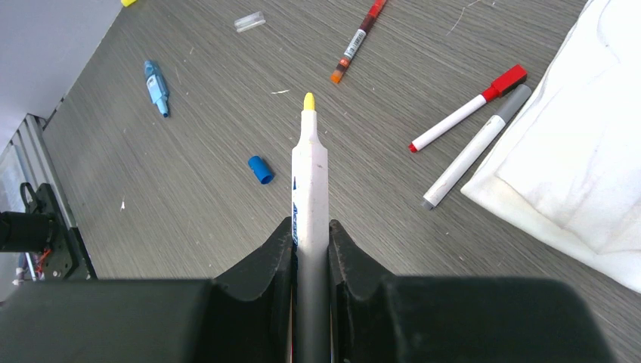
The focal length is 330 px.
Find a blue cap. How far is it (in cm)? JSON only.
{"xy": [257, 164], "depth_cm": 35.3}
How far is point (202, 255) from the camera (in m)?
0.38
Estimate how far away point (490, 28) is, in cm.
28.0
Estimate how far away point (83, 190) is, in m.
0.53
